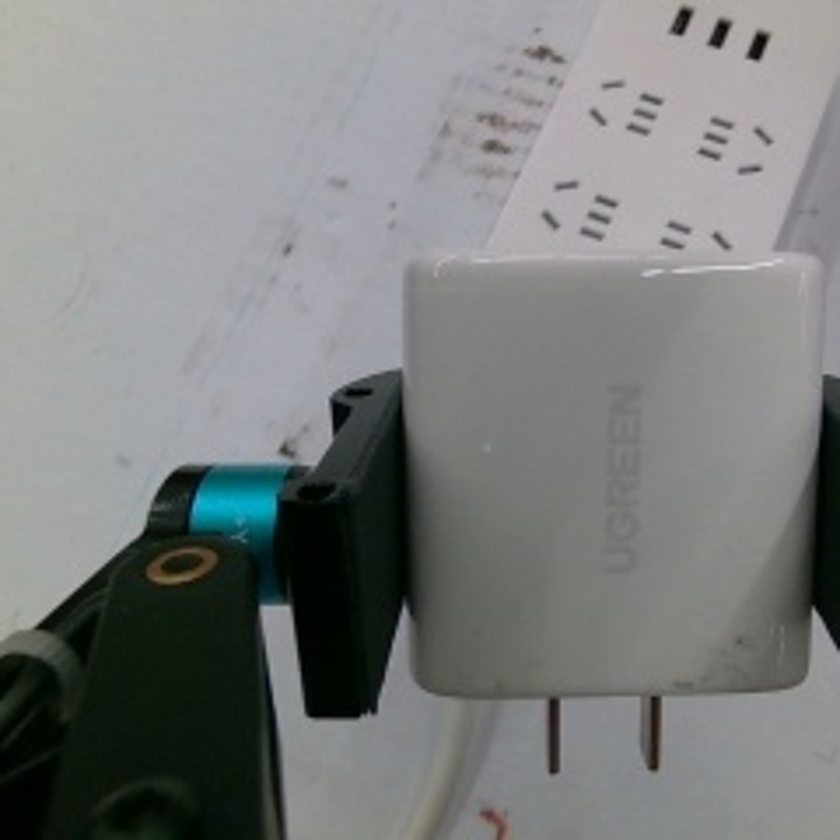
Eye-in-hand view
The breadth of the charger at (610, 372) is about five centimetres.
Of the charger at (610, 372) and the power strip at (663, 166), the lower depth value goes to the charger.
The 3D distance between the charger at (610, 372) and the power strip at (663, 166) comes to eighteen centimetres.
